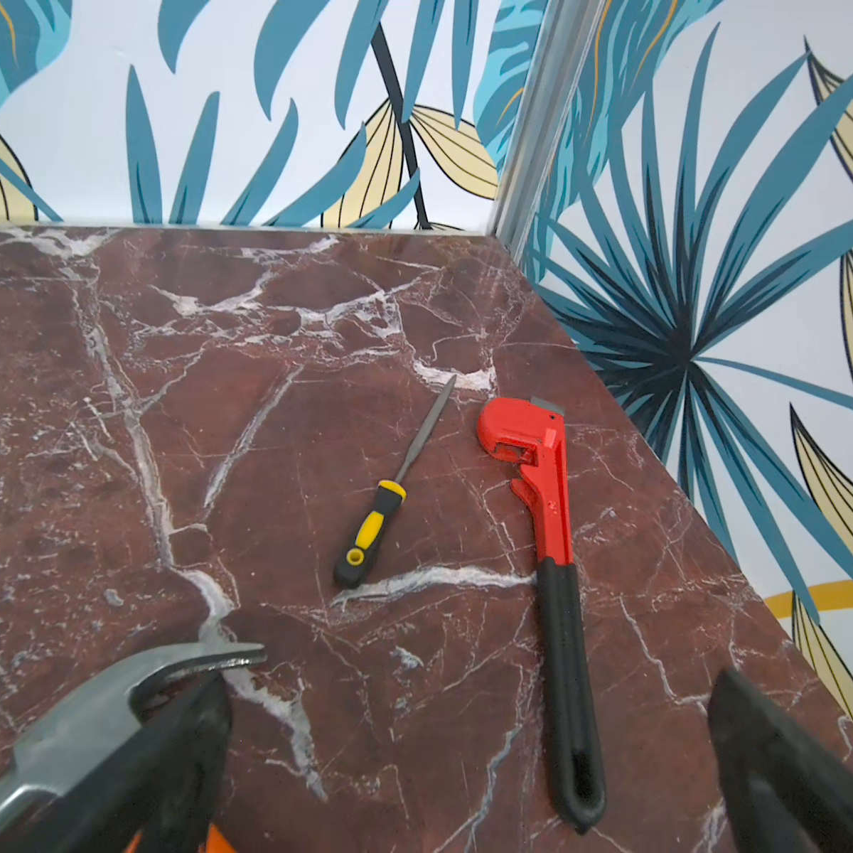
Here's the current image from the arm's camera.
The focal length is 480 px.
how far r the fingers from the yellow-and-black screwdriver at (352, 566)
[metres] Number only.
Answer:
0.15
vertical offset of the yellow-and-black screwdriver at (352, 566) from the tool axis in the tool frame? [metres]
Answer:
0.08 down
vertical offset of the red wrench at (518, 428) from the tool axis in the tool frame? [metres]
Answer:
0.06 down
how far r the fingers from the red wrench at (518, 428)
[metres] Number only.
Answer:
0.23
